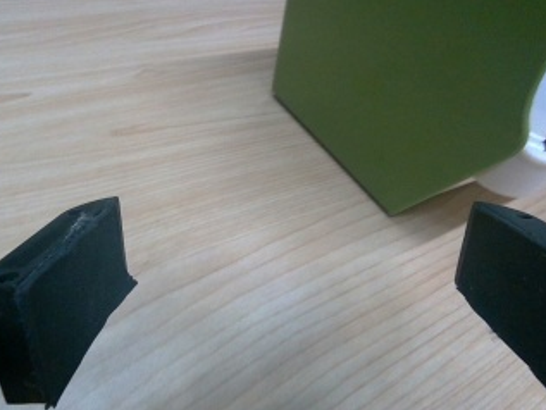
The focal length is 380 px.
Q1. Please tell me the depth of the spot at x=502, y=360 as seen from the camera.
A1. 14.7 cm

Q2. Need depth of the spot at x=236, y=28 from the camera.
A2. 31.8 cm

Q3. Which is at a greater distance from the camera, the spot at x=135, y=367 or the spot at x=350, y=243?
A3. the spot at x=350, y=243

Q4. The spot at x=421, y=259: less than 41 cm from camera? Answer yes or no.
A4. yes

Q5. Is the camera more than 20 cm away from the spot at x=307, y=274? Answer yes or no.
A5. no

